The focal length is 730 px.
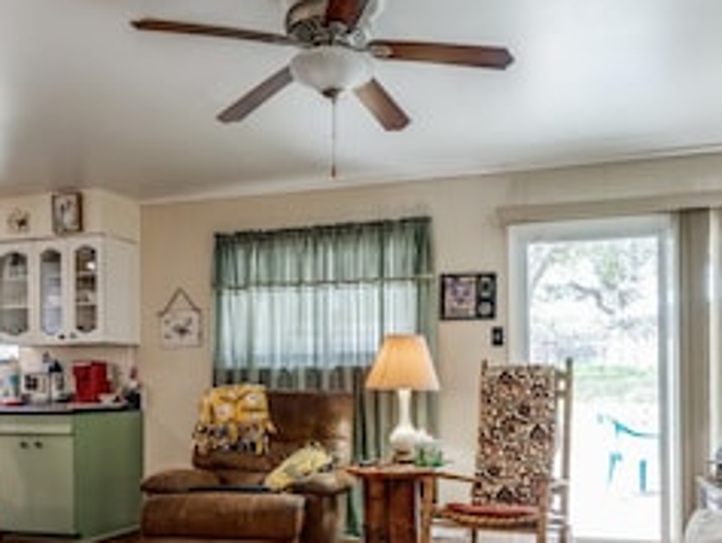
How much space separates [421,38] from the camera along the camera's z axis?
312 centimetres

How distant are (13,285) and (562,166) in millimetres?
4048

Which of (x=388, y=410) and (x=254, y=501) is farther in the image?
(x=388, y=410)

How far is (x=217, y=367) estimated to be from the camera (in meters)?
5.41

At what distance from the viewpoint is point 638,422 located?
4.29 metres

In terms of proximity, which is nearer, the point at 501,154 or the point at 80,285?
the point at 501,154

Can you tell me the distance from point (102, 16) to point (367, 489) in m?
2.32

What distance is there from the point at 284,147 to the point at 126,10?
164cm

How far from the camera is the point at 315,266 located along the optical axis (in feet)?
17.0

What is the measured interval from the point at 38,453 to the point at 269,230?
2.16 meters

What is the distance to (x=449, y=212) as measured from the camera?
4897mm

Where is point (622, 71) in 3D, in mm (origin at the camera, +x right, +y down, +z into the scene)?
(1191, -861, 3314)

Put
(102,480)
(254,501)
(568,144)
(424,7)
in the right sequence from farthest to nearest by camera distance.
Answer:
1. (102,480)
2. (568,144)
3. (254,501)
4. (424,7)

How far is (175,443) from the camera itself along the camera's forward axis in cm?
555

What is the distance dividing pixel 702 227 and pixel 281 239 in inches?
109

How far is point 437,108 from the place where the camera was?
3.83 meters

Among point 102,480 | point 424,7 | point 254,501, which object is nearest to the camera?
point 424,7

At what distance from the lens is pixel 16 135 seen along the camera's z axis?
4.50m

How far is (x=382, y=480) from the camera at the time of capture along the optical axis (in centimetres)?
359

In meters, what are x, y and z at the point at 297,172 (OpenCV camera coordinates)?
(-0.37, -0.60, 5.07)

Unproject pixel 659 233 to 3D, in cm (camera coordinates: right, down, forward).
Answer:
(186, -21, 439)

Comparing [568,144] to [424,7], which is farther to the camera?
[568,144]

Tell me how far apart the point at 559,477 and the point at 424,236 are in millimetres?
1873
